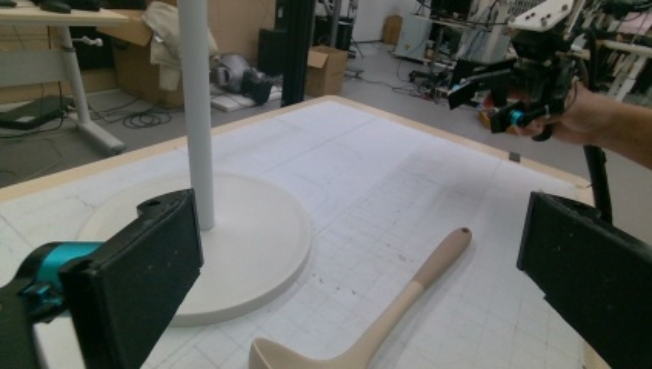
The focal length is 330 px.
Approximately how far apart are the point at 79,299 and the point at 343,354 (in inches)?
8.67

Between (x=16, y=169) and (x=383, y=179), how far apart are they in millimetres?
1652

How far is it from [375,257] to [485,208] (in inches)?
8.15

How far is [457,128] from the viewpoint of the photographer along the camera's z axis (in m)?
2.59

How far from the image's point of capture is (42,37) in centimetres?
163.0

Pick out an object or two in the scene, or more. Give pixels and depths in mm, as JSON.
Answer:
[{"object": "spoon", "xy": [400, 300], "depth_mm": 284}]

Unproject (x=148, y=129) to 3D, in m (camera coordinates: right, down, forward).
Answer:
(-0.997, -0.306, 1.861)

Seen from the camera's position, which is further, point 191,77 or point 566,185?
point 566,185

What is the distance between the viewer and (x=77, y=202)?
13.35 inches

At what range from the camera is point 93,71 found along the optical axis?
2178 millimetres

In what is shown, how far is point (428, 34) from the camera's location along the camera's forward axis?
3861 mm

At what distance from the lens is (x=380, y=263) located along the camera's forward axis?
0.33m

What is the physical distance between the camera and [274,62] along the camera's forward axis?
2.99 m

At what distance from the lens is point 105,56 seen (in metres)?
2.21

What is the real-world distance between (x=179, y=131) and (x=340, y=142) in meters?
1.60

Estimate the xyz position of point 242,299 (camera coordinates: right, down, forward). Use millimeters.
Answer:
(-64, 87, 254)

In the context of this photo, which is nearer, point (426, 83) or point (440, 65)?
point (426, 83)

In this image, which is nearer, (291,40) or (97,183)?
(97,183)
